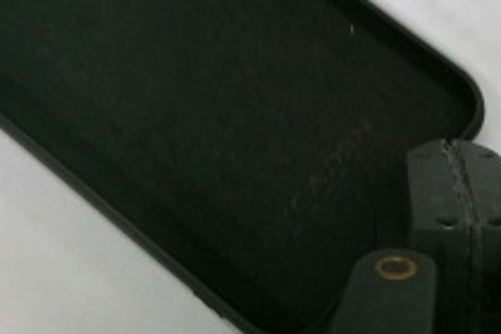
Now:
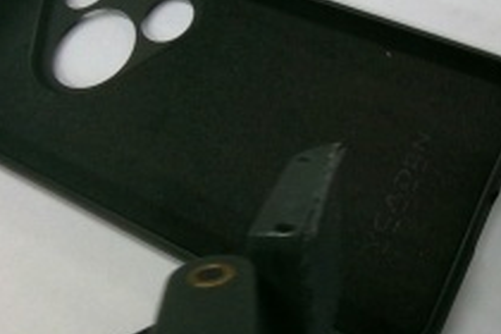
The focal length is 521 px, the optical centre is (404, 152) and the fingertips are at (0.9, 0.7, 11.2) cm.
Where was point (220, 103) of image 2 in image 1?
[159, 28]
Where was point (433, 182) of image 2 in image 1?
[361, 175]
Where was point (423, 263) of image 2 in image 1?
[331, 254]
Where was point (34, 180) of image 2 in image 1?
out of view
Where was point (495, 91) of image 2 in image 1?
[446, 100]
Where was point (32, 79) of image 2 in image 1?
out of view
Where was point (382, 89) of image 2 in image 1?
[336, 64]
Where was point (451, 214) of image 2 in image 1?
[370, 212]
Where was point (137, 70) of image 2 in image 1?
out of view
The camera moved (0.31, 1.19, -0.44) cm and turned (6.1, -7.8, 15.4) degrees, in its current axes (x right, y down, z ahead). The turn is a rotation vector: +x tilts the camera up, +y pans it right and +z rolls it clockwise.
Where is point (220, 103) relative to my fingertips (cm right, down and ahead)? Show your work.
Match in image 1: (159, 28)
Lens distortion: small
With the camera's turn undone = (159, 28) rotated by (-6.1, 7.8, -15.4) degrees = (228, 145)
Shift in y = 145 - 103 = 42 px
Pixels from centre = 145 - 152 = -7 px
Depth = (focal length * move down - pixels from centre * move ahead) / shift = (521 * 1.19 - (-7) * (-0.44)) / 42 = (619.99 - 3.08) / 42 = 616.91 / 42 = 14.7 cm
Right of the camera = (x - centre x) * depth / focal length = (220 - 404) * 14.7 / 521 = -5.2 cm
Down from the camera = (y - centre y) * depth / focal length = (103 - 152) * 14.7 / 521 = -1.4 cm
Offset = (right, down, depth) - fingertips = (-5.2, -1.4, 14.7) - (0.9, 0.7, 11.2) = (-6.1, -2.1, 3.5) cm
Is that point where the fingertips would close? no
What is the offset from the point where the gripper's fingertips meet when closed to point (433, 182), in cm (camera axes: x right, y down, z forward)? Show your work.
Match in image 1: (361, 175)
Lens distortion: small
With the camera's turn undone = (361, 175) rotated by (-6.1, 7.8, -15.4) degrees = (446, 232)
Shift in y = 232 - 182 = 50 px
Pixels from centre = 232 - 152 = 80 px
Depth = (focal length * move down - pixels from centre * move ahead) / shift = (521 * 1.19 - 80 * (-0.44)) / 50 = (619.99 - (-35.2)) / 50 = 655.19 / 50 = 13.1 cm
Right of the camera = (x - centre x) * depth / focal length = (433 - 404) * 13.1 / 521 = 0.7 cm
Down from the camera = (y - centre y) * depth / focal length = (182 - 152) * 13.1 / 521 = 0.8 cm
Offset = (right, down, depth) - fingertips = (0.7, 0.8, 13.1) - (0.9, 0.7, 11.2) = (-0.2, 0.1, 1.9) cm
Is that point where the fingertips would close? no
